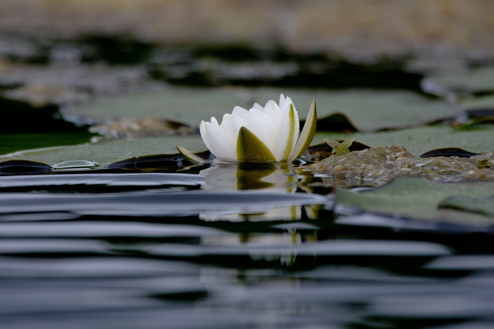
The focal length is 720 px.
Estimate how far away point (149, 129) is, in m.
0.653
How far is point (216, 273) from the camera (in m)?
0.347
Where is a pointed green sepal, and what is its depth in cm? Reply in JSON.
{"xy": [306, 133], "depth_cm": 48.4}
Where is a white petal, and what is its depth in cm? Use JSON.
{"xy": [286, 135], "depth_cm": 48.0}
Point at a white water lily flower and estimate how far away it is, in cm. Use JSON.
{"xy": [258, 133], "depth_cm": 47.6}
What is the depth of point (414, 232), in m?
0.378
